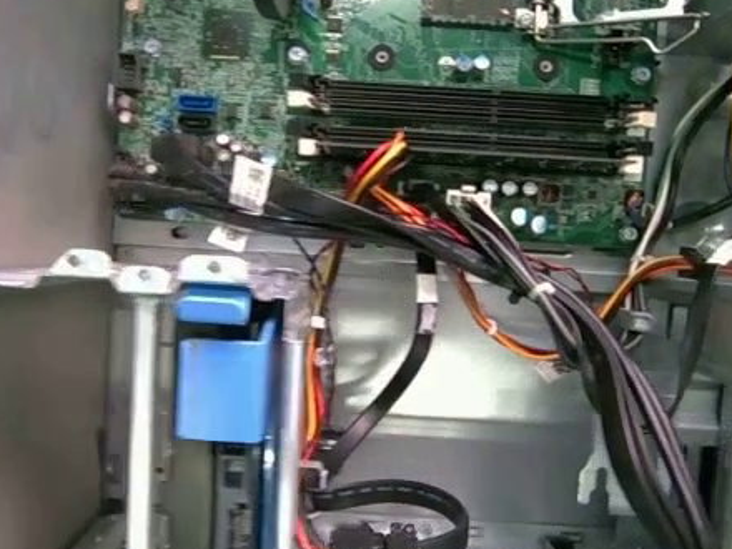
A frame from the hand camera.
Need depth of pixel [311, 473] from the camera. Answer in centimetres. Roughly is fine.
24
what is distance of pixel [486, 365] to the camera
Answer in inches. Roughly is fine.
13
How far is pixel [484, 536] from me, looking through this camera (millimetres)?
328
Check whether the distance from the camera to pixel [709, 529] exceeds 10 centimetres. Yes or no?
yes
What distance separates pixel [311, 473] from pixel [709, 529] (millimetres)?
129
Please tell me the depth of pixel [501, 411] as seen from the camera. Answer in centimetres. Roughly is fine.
33
